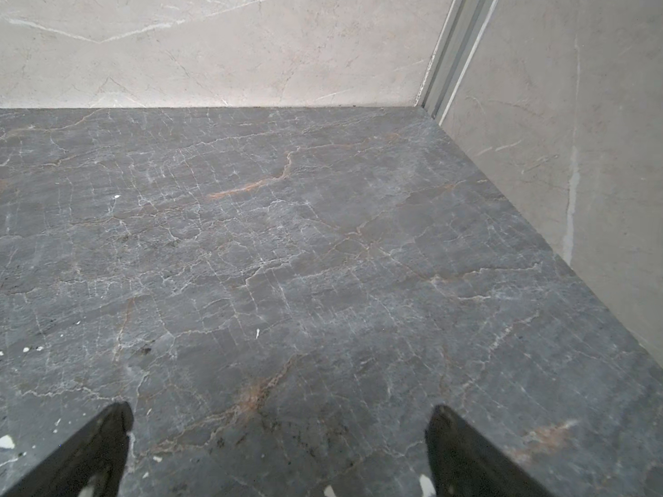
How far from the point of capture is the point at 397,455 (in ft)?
0.553

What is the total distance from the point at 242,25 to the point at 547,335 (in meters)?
0.410

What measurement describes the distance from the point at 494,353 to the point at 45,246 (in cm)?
32.3

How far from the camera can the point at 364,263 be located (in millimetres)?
248

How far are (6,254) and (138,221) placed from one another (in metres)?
0.090

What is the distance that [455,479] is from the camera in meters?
0.096

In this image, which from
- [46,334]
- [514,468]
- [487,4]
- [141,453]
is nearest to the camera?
[514,468]

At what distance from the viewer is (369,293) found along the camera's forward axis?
0.755 feet

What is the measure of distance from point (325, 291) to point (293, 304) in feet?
0.087

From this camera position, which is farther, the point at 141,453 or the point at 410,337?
the point at 410,337

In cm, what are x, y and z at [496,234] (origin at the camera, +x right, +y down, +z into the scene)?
(14.4, -1.2, 30.2)

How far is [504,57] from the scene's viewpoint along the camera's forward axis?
0.393m

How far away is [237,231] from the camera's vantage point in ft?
0.794

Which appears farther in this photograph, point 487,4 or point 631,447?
point 487,4

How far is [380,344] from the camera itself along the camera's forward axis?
0.207 m

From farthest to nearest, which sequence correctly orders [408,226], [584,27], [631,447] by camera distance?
[584,27] → [408,226] → [631,447]

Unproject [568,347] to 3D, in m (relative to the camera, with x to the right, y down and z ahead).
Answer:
(0.157, 0.062, 0.238)

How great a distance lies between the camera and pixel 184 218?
0.239 meters

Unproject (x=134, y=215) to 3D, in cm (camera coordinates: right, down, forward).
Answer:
(-16.4, -2.5, 22.9)

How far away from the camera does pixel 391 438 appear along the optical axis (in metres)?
0.173

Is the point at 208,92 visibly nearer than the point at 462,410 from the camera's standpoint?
No

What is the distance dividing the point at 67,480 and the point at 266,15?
42.3 cm

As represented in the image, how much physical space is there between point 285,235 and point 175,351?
117 millimetres
